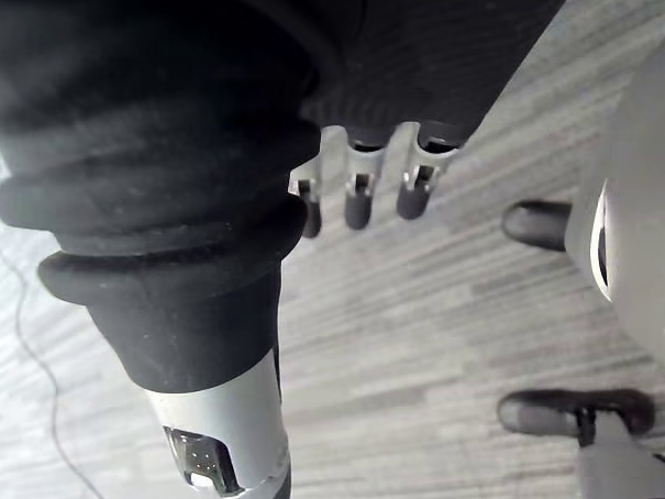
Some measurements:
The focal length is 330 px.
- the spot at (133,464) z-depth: 101 cm.
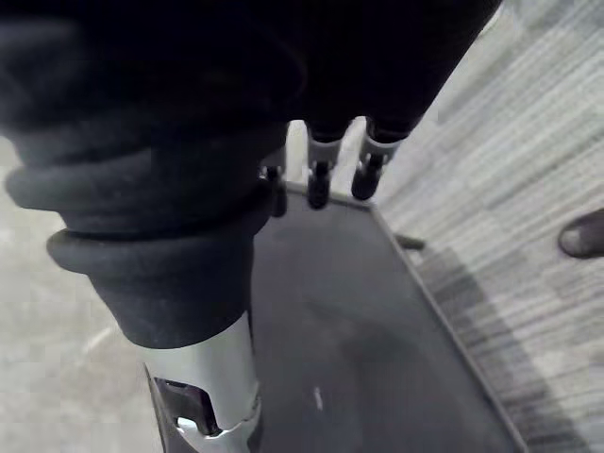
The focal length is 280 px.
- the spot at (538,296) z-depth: 51 cm.
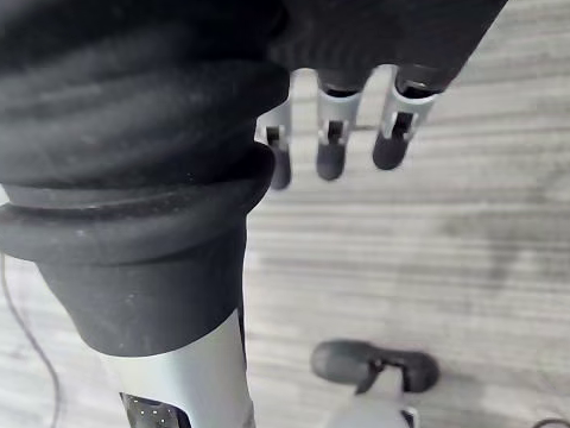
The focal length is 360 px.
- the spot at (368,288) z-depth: 59 cm.
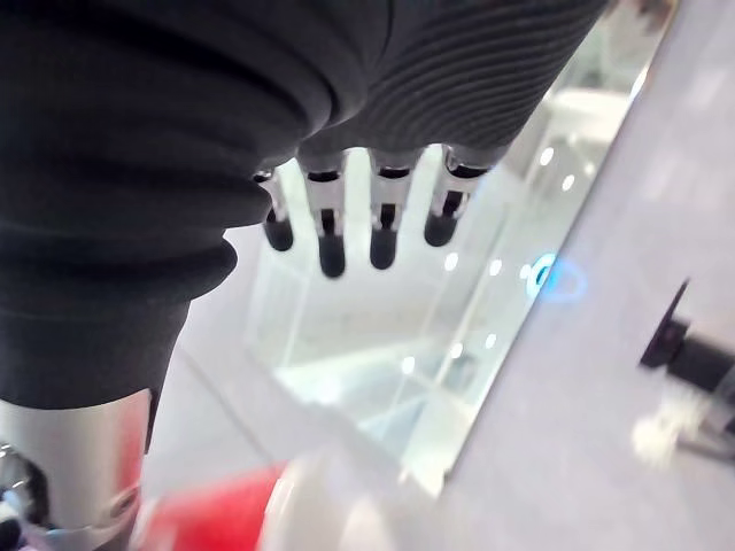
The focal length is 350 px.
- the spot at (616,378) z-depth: 41 cm.
